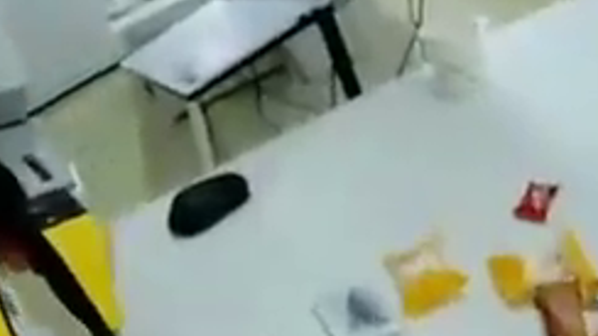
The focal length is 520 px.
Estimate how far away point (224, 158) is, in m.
2.363
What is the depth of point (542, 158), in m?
0.446
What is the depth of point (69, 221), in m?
0.199
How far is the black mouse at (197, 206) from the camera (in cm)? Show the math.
Actual size ≈ 9.8 cm
Edges: (167, 222), (246, 183)
Apparent size = √((246 - 167)² + (222 - 183)²) = 88 px
Depth = focal length × actual size / apparent size = 520 × 9.8 / 88 = 57.9 cm
